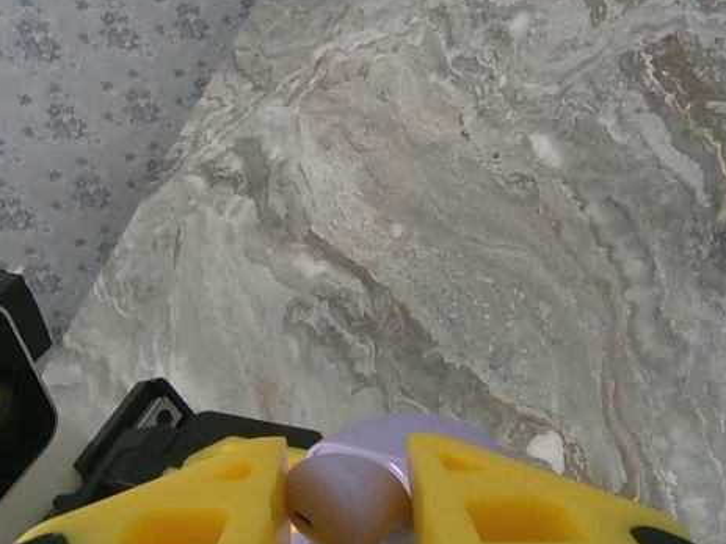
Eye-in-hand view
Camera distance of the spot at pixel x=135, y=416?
Looks like 7.3 in.
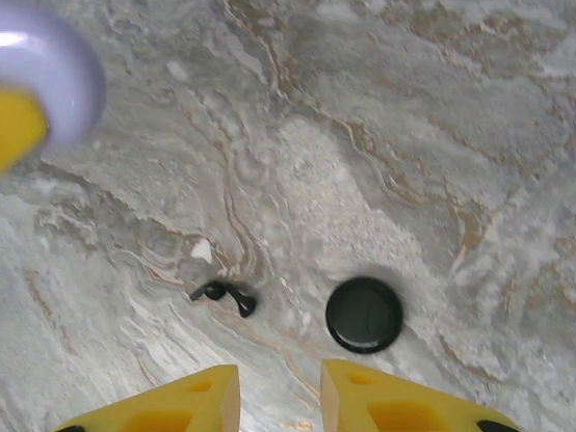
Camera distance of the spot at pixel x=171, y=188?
Looks like 14.1 in.
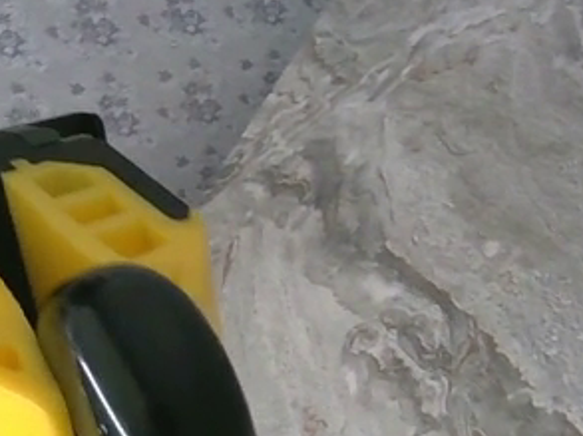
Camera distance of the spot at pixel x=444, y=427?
Looks like 16.3 in.
